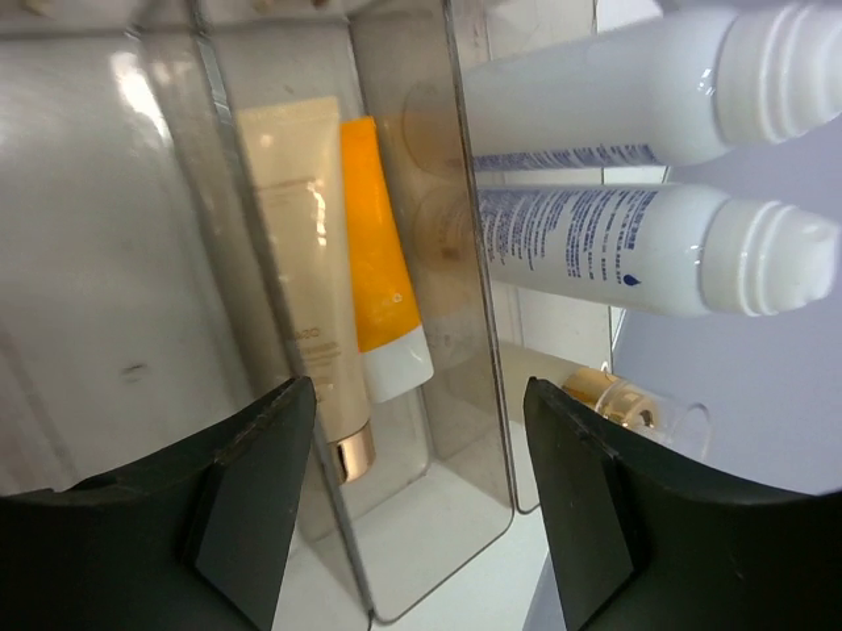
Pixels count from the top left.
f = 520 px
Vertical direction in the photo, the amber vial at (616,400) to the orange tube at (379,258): up.
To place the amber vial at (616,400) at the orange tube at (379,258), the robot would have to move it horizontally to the left in the image.
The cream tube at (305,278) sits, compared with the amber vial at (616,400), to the left in the photo.
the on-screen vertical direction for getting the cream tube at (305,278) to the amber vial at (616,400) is down
